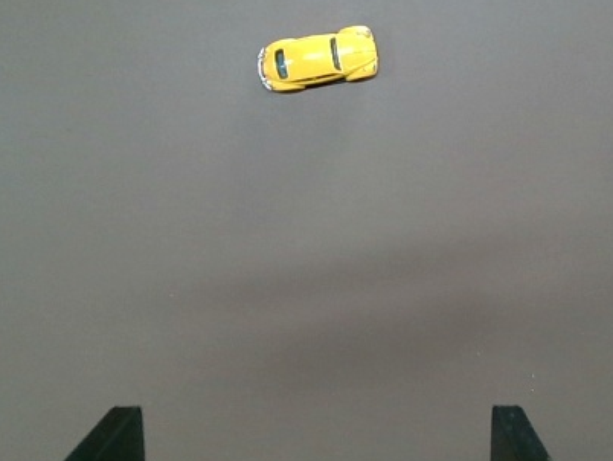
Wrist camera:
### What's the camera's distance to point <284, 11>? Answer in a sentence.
That's 54.4 centimeters.

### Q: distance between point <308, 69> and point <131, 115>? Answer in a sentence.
I get 17.9 centimeters.

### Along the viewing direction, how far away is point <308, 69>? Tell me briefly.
Close to 52.2 centimeters.

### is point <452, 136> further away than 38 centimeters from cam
Yes

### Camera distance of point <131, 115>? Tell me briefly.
57.4 centimeters or so.

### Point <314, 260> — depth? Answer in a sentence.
Point <314, 260> sits about 58.7 centimeters away.

